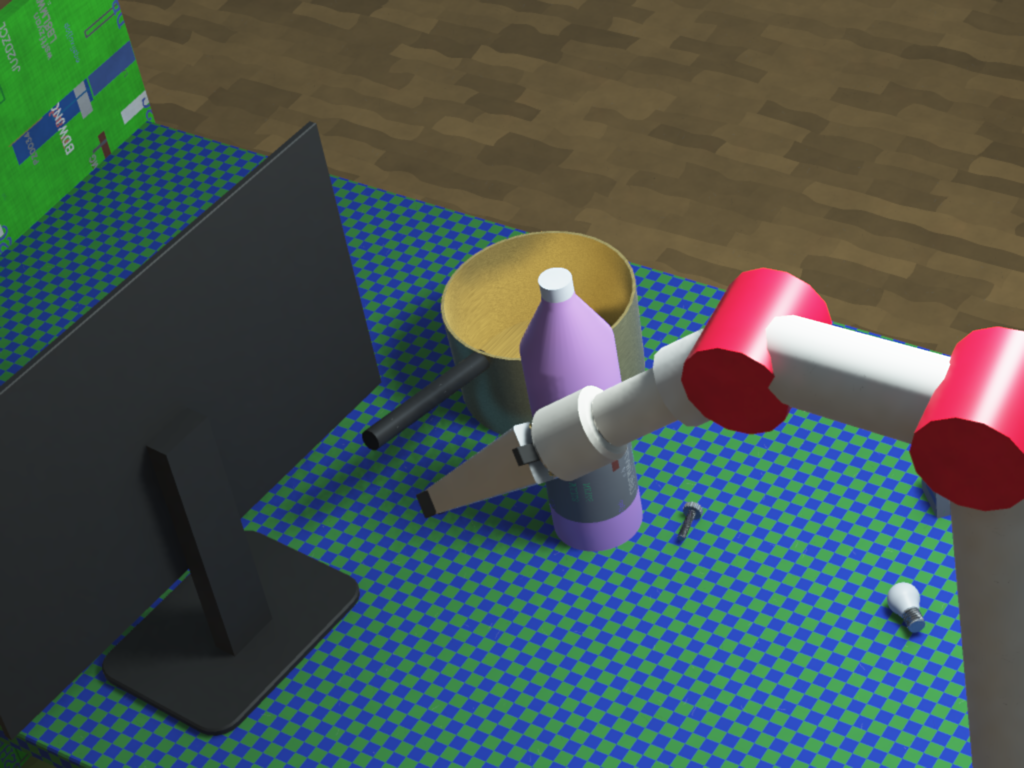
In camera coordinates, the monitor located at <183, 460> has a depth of 2.17 m.
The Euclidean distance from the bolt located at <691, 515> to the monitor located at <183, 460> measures 0.51 m.
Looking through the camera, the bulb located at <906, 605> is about 2.23 m away.
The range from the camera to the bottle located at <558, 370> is 2.22 m.
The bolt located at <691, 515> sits 2.37 m from the camera.
